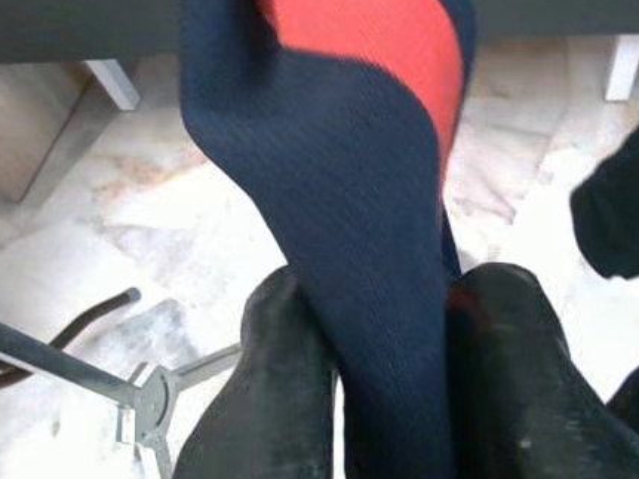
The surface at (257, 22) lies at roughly 3 inches from the camera.
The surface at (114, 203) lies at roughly 45 inches from the camera.
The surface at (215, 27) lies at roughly 3 inches from the camera.
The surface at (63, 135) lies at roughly 51 inches from the camera.
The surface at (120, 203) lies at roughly 45 inches from the camera.
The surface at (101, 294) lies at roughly 40 inches from the camera.
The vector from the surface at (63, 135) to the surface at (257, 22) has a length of 53 inches.
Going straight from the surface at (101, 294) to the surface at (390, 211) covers 41 inches.
